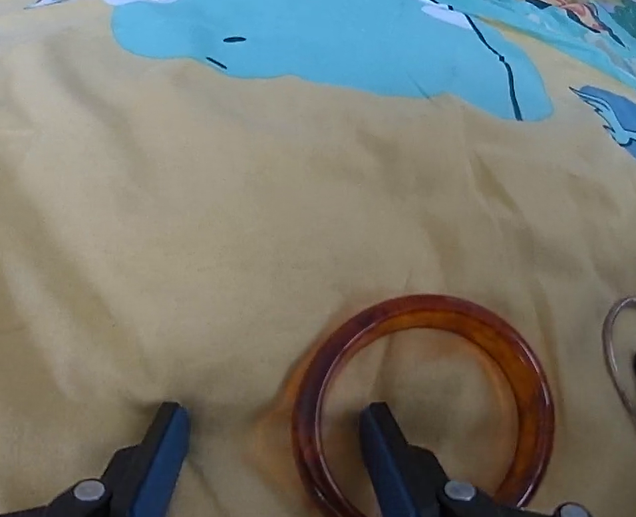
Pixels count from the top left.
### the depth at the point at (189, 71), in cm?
18.3 centimeters

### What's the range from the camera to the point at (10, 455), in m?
0.075 meters

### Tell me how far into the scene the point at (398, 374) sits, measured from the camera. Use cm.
10.7 centimeters

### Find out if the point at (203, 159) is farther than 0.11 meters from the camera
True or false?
true

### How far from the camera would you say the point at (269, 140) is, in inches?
6.0 inches

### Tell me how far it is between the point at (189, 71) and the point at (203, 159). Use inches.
2.9 inches

